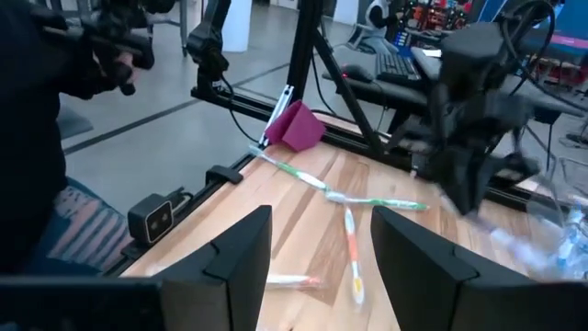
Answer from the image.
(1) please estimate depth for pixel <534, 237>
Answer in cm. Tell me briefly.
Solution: The z-distance from the camera to pixel <534, 237> is 54.4 centimeters.
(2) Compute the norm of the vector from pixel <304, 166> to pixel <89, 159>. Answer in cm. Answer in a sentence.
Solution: Measured point to point, pixel <304, 166> and pixel <89, 159> are 172.6 centimeters apart.
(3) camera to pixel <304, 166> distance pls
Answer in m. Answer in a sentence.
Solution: From where the picture was taken, pixel <304, 166> is about 0.600 meters away.
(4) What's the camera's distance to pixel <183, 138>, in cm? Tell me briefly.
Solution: The distance between the lens and pixel <183, 138> is 219.5 centimeters.
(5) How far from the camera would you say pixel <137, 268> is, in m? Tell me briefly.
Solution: Pixel <137, 268> is at a depth of 0.343 meters.
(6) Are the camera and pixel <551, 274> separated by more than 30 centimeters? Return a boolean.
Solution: True
